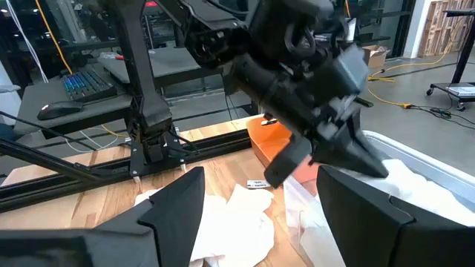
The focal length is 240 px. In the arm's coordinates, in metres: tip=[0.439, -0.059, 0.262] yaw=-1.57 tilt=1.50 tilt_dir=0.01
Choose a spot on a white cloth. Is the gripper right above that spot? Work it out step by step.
White cloth: pixel (234, 236)
Where the gripper would land: below the image
Error right in the image ~ -0.050 m
Error up in the image ~ 0.194 m
Image right, in the arm's axes = (cos(yaw), sin(yaw)) = (cos(-1.57), sin(-1.57)) = (0.001, -1.000)
Image up, in the arm's axes = (-sin(yaw), cos(yaw)) = (1.000, 0.001)
Move = error right * image right + error up * image up = -0.050 * (0.001, -1.000) + 0.194 * (1.000, 0.001) = (0.194, 0.050) m
Goal = tip + move = (0.439, -0.059) + (0.194, 0.050) = (0.633, -0.009) m
Distance to move = sqrt(0.194**2 + 0.050**2) = 0.200 m
Lined up (within 0.02 m)? 0.200 >= 0.02, so no
